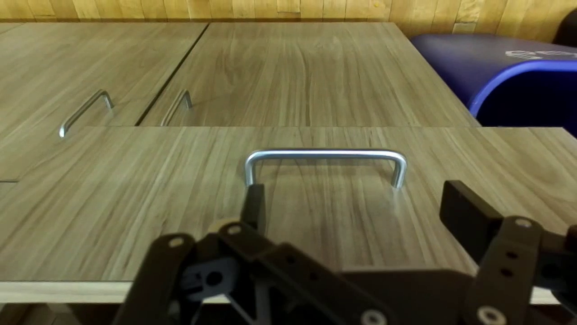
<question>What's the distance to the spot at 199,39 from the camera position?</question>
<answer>68.6 centimeters.</answer>
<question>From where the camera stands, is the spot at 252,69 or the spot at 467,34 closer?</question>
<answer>The spot at 252,69.</answer>
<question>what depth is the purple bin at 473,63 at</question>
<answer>53.8 centimeters.</answer>
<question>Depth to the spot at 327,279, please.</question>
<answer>8.5 centimeters.</answer>
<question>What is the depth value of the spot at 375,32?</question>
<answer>72.4 centimeters.</answer>
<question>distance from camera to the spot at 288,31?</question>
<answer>72.5 centimeters.</answer>
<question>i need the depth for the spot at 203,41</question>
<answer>66.6 centimeters.</answer>
